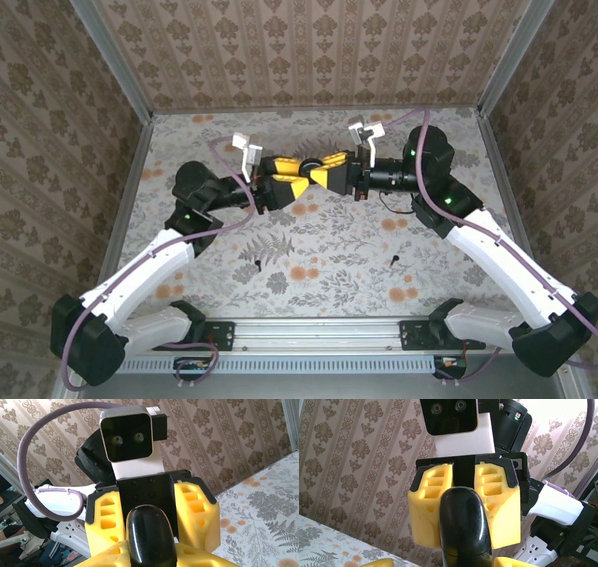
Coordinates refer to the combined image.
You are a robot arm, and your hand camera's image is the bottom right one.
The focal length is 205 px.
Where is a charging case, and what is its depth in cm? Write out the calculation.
Pixel: (464, 539)
Edges: (441, 543), (490, 538)
Size in pixels = √((490 - 441)² + (543 - 538)²) = 49 px
Actual size ≈ 2.0 cm
Distance from the camera = focal length · actual size / size in pixels = 205 · 2.0 / 49 = 8.4 cm
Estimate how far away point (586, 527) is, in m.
0.418
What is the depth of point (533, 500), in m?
0.283
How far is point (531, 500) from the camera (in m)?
0.280
